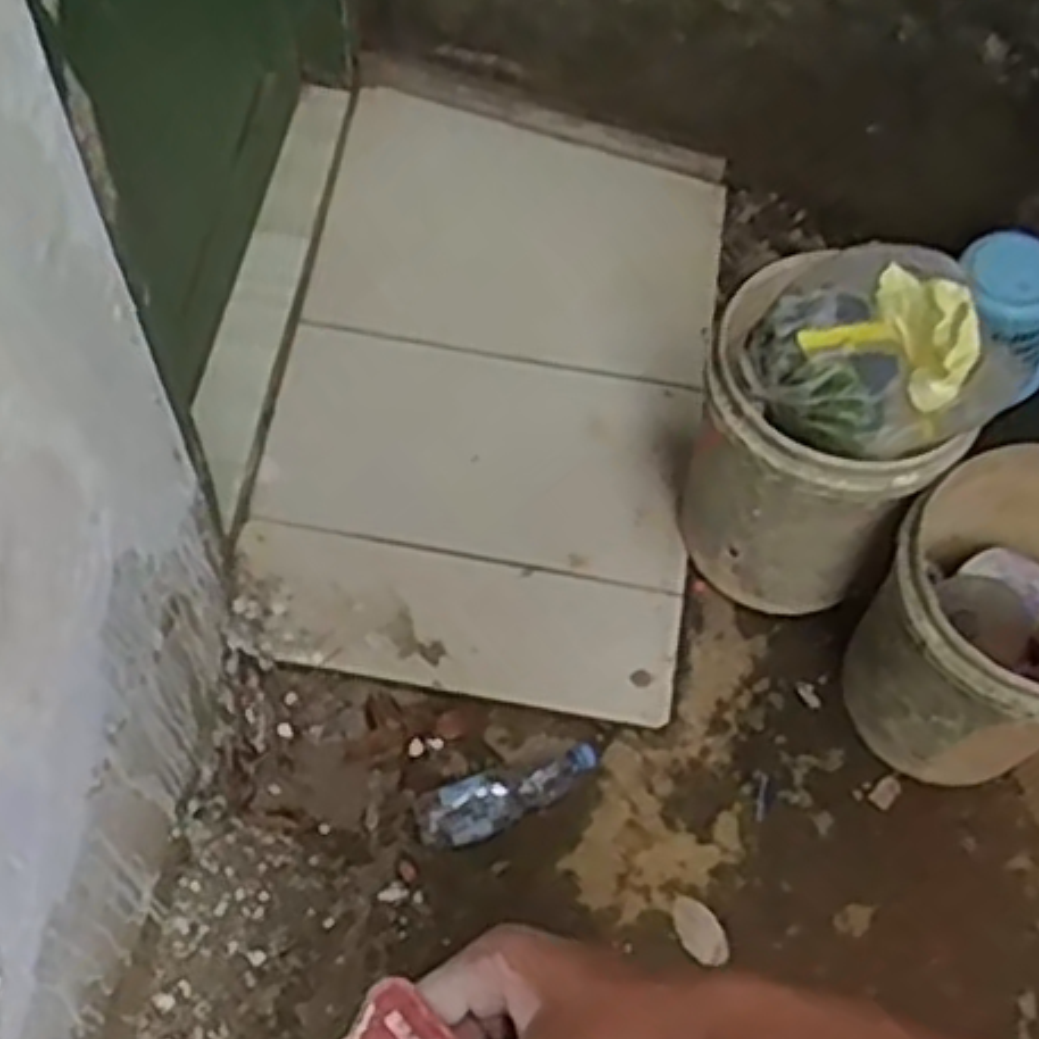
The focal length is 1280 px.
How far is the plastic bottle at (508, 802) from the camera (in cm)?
158.7
